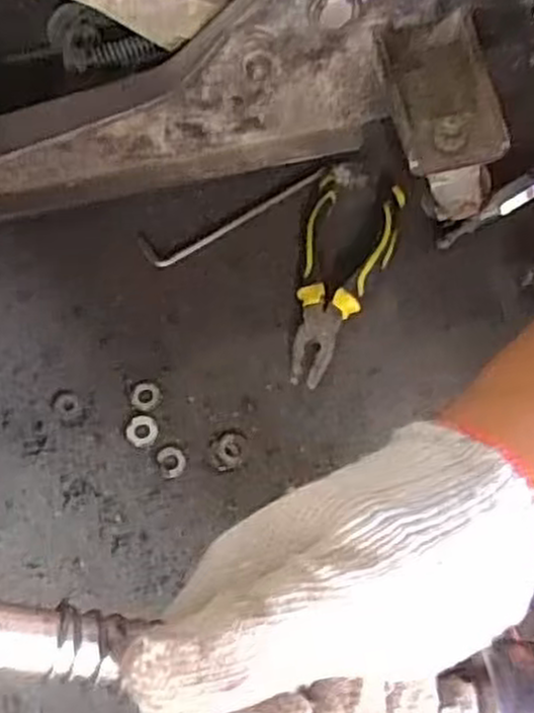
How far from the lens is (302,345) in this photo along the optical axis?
0.623 meters

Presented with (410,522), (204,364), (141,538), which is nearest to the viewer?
(410,522)

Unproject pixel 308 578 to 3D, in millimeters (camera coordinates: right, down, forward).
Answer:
(10, 55, 202)

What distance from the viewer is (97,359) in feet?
2.110

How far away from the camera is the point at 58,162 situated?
0.682 metres

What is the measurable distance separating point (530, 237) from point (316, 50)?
232 millimetres

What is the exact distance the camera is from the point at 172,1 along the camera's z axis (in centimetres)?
58.0

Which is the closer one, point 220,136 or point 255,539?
point 255,539

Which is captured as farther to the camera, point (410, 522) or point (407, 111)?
point (407, 111)

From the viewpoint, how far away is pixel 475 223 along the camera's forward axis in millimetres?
669

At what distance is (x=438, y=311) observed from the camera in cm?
65.1

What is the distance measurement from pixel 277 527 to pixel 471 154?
444mm

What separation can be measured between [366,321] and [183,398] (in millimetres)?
158

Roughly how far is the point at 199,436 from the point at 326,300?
14.7 cm

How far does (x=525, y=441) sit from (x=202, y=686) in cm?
11.9

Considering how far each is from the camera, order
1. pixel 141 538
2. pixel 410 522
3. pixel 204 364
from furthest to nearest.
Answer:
pixel 204 364 > pixel 141 538 > pixel 410 522

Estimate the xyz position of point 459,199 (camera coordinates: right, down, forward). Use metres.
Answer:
(0.151, -0.124, 0.639)

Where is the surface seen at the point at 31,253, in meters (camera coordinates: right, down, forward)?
(-0.201, -0.087, 0.687)

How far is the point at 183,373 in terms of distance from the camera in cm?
63.7

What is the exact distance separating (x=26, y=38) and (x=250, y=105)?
259 mm

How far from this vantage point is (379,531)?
0.211 meters

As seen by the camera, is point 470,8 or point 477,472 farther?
point 470,8

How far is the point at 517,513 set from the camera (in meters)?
0.226
